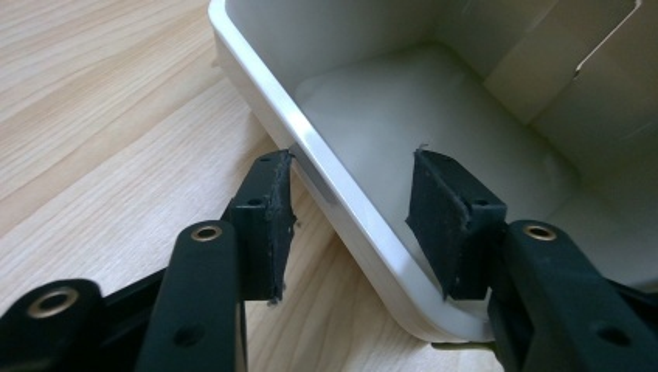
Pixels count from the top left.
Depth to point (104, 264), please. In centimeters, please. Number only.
13.7

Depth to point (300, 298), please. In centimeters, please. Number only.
14.6

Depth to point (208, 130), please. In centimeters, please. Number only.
18.0

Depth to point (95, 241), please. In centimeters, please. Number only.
14.1

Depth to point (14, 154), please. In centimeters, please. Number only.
15.4

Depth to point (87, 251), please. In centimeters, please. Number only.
13.8

